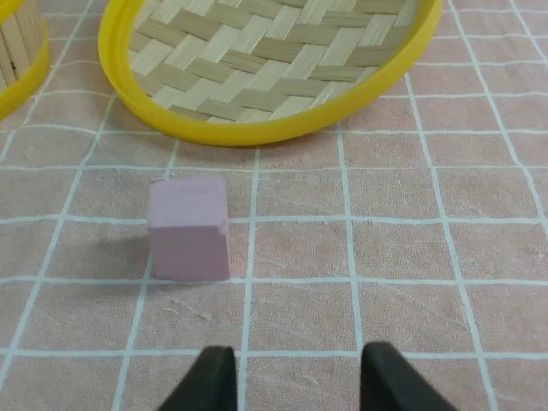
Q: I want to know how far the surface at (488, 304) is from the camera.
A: It's 10.8 inches away.
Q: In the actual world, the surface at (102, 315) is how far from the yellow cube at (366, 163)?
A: This image doesn't seem to have a yellow cube in it.
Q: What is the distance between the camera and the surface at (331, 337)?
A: I'd say 10.4 inches.
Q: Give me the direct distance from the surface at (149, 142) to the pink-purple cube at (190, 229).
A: Roughly 4.9 inches.
